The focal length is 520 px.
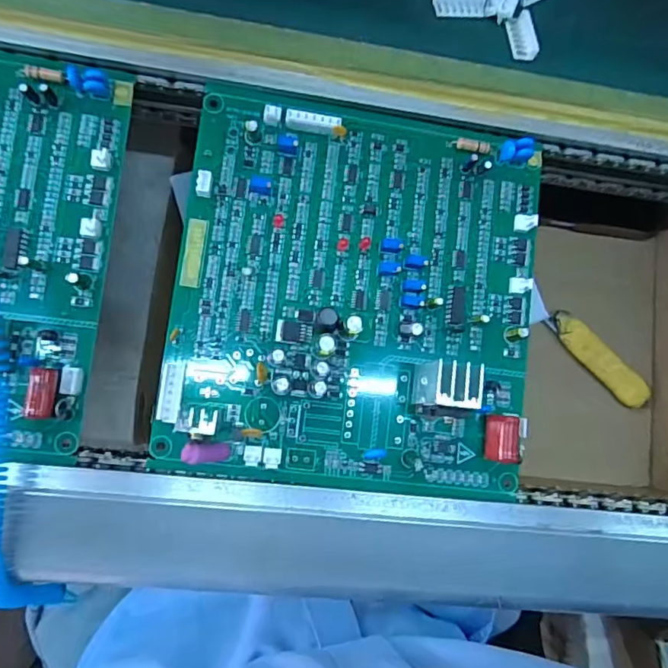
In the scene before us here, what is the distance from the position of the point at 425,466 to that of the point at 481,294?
0.299ft

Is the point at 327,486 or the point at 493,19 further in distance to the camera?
the point at 493,19

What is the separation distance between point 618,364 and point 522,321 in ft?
0.492

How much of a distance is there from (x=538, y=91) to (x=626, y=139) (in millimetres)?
59

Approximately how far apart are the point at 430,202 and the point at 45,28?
20.2 centimetres

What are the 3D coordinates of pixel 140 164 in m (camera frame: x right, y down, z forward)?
(-0.132, -0.115, 0.354)

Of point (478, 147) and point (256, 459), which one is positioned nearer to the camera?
point (256, 459)

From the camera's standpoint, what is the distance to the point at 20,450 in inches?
8.56

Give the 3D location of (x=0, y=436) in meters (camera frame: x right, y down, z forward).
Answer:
(-0.135, 0.041, 0.209)

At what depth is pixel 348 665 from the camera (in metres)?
0.207

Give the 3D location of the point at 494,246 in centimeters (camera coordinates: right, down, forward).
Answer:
(8.3, -4.5, 27.0)

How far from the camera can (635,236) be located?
15.78 inches

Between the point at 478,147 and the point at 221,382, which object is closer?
the point at 221,382

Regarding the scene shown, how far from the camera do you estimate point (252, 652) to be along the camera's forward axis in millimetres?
311

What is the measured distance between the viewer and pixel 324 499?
0.239 m

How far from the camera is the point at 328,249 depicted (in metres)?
0.258

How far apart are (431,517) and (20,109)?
27.3 cm

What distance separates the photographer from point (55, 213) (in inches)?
9.59

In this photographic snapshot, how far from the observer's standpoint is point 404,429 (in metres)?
0.254

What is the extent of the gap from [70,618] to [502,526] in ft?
1.120

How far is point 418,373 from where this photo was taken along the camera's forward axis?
258 millimetres
